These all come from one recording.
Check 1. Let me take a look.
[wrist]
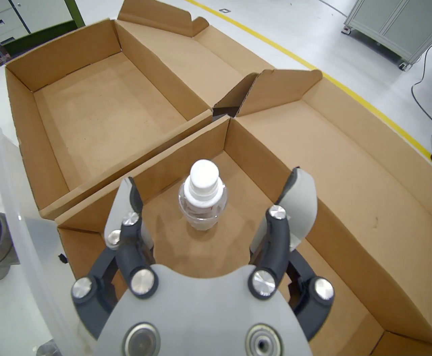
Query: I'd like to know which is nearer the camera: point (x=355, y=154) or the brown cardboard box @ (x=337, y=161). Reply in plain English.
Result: Of point (x=355, y=154) and the brown cardboard box @ (x=337, y=161), the camera is closer to the brown cardboard box @ (x=337, y=161).
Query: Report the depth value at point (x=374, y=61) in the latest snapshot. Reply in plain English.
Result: The range from the camera to point (x=374, y=61) in the latest snapshot is 149.9 centimetres.
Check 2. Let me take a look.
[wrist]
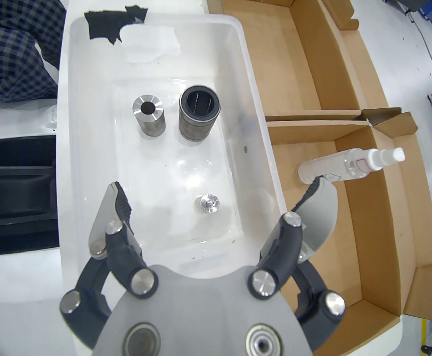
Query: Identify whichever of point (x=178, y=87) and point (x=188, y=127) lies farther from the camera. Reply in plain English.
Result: Comparing point (x=178, y=87) with point (x=188, y=127), the object at greater depth is point (x=178, y=87).
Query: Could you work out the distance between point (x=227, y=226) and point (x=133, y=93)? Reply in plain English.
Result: The distance separating point (x=227, y=226) and point (x=133, y=93) is roughly 25.7 centimetres.
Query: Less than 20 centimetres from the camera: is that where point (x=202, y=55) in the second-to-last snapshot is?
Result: nope
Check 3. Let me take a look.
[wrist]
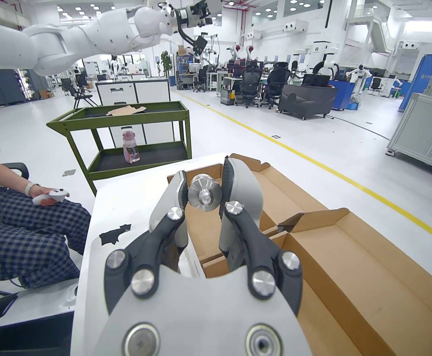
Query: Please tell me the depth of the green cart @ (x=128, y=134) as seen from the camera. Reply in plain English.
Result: The distance from the camera to the green cart @ (x=128, y=134) is 109.4 centimetres.
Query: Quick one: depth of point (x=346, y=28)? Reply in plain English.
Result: The distance between the lens and point (x=346, y=28) is 356.9 centimetres.
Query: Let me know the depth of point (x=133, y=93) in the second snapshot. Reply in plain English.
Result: The distance between the camera and point (x=133, y=93) in the second snapshot comes out to 25.2 centimetres.
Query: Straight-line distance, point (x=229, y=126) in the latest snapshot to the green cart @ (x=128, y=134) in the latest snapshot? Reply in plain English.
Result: The actual distance between point (x=229, y=126) in the latest snapshot and the green cart @ (x=128, y=134) in the latest snapshot is close to 208.6 centimetres.
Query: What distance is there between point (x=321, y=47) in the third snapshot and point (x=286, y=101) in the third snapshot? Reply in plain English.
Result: Taking depth into account, point (x=321, y=47) in the third snapshot and point (x=286, y=101) in the third snapshot are 107.0 centimetres apart.
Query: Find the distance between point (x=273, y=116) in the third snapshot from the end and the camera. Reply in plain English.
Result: Point (x=273, y=116) in the third snapshot from the end lies at roughly 22.3 centimetres from the camera.
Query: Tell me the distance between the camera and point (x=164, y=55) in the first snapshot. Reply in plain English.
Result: As far as I can tell, point (x=164, y=55) in the first snapshot is 24.6 centimetres from the camera.
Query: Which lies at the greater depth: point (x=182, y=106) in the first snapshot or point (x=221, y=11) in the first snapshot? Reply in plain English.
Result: Measured from the camera, the farther of point (x=182, y=106) in the first snapshot and point (x=221, y=11) in the first snapshot is point (x=221, y=11) in the first snapshot.
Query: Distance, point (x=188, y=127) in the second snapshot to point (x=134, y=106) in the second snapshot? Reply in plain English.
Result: Point (x=134, y=106) in the second snapshot lies at a distance from point (x=188, y=127) in the second snapshot of about 7.1 centimetres.
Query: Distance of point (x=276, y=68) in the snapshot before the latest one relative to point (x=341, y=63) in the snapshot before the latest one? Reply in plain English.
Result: Taking depth into account, point (x=341, y=63) in the snapshot before the latest one and point (x=276, y=68) in the snapshot before the latest one are 11.3 centimetres apart.
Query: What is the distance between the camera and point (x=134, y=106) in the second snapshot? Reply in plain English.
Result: The camera is separated from point (x=134, y=106) in the second snapshot by 20.0 centimetres.
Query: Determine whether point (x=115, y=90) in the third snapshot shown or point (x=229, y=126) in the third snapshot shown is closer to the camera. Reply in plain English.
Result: The nearer to the camera, of point (x=115, y=90) in the third snapshot shown and point (x=229, y=126) in the third snapshot shown, is point (x=115, y=90) in the third snapshot shown.
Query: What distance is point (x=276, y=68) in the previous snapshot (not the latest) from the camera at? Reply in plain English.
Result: From where the picture was taken, point (x=276, y=68) in the previous snapshot (not the latest) is about 30.8 centimetres away.
